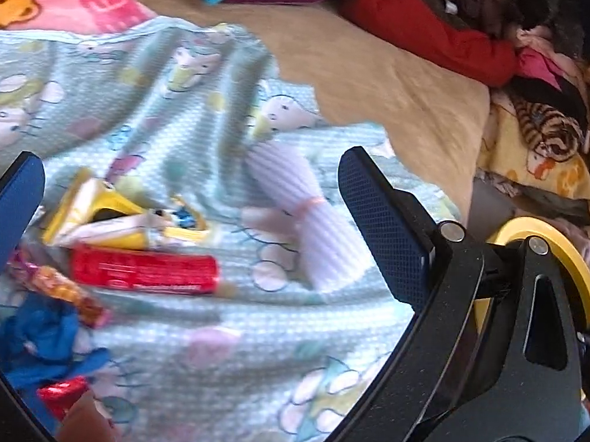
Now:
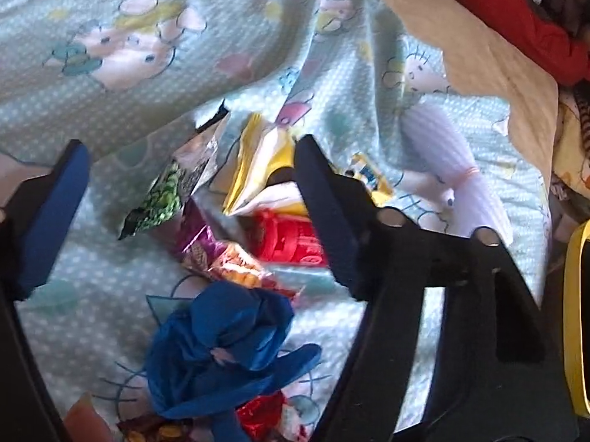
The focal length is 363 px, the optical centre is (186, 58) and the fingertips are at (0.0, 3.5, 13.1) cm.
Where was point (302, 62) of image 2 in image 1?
[137, 120]
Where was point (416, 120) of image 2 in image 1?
[257, 160]
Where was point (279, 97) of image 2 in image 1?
[107, 152]
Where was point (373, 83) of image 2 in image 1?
[218, 129]
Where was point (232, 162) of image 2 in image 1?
[58, 206]
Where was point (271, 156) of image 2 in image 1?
[91, 200]
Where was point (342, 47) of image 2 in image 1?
[188, 101]
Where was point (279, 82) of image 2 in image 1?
[107, 140]
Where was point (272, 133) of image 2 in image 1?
[89, 183]
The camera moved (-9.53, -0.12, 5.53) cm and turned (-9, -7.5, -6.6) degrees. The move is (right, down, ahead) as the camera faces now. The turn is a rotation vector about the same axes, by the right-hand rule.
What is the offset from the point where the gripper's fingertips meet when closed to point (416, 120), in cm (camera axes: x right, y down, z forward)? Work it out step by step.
Same point in image 1: (257, 160)
Lens distortion: too large to triangulate
Estimated depth: about 25.3 cm
Right of the camera: about 19.0 cm
Down from the camera: about 5.2 cm
Offset = (right, down, depth) - fingertips = (19.0, 5.2, 25.3) - (0.0, 3.5, 13.1) = (19.0, 1.7, 12.2) cm
Is that point where the fingertips would close? no
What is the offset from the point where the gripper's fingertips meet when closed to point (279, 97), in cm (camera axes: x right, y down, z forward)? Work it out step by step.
Same point in image 1: (107, 152)
Lens distortion: small
With the camera's turn undone = (107, 152) rotated by (9, 7.5, 6.6) degrees = (150, 85)
Disparity in x = 150 - 279 = -129 px
Pixels from centre = 150 - 186 = -36 px
Depth = (focal length * move right - pixels from centre * move ahead) / disparity = (363 * (-9.53) - (-36) * 5.53) / (-129) = (-3459.39 - (-199.08)) / (-129) = -3260.31 / (-129) = 25.3 cm
Right of the camera = (x - centre x) * depth / focal length = (279 - 186) * 25.3 / 363 = 6.5 cm
Down from the camera = (y - centre y) * depth / focal length = (97 - 58) * 25.3 / 363 = 2.7 cm
Offset = (right, down, depth) - fingertips = (6.5, 2.7, 25.3) - (0.0, 3.5, 13.1) = (6.5, -0.8, 12.2) cm
Is that point where the fingertips would close? no
